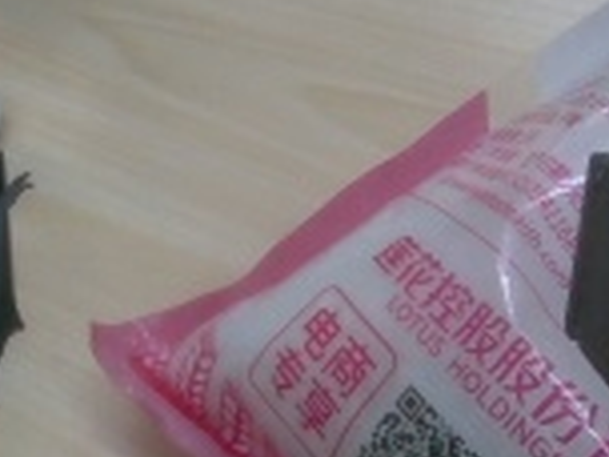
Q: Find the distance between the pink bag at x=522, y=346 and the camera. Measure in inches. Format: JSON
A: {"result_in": 5.2}
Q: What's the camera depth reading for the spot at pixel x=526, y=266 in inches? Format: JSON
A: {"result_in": 5.5}
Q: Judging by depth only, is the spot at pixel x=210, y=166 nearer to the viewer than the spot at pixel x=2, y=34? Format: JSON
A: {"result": true}
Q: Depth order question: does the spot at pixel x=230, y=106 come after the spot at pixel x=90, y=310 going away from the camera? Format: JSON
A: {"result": true}
